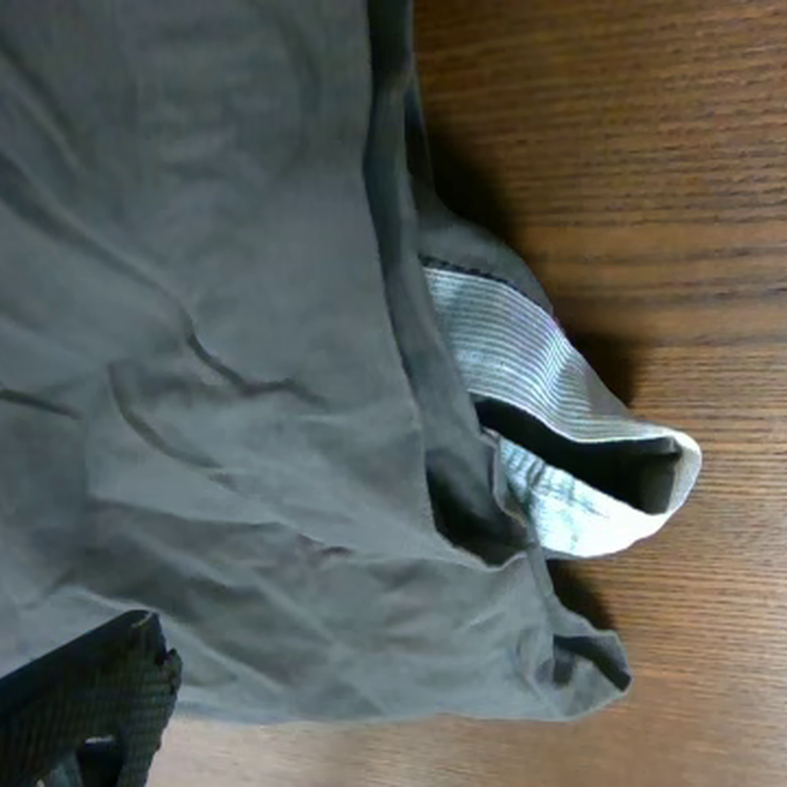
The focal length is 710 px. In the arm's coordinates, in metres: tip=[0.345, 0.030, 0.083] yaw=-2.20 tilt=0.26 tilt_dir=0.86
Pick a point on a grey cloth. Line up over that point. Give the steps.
Grey cloth: pixel (143, 403)
Spot straight below the gripper: (590, 401)
Error right in the image: about -0.135 m
Error up in the image: about -0.018 m
Image right, in the arm's axes = (cos(yaw), sin(yaw)) = (cos(-2.20), sin(-2.20)) = (-0.589, -0.808)
Image up, in the arm's axes = (-sin(yaw), cos(yaw)) = (0.808, -0.589)
Move = error right * image right + error up * image up = -0.135 * (-0.589, -0.808) + (-0.018) * (0.808, -0.589) = (0.065, 0.120) m
Goal = tip + move = (0.345, 0.030) + (0.065, 0.120) = (0.410, 0.150) m
Distance to move = sqrt(0.065^2 + 0.120^2) = 0.136 m
Lined up before moving (within 0.02 m)? 0.136 >= 0.02, so no
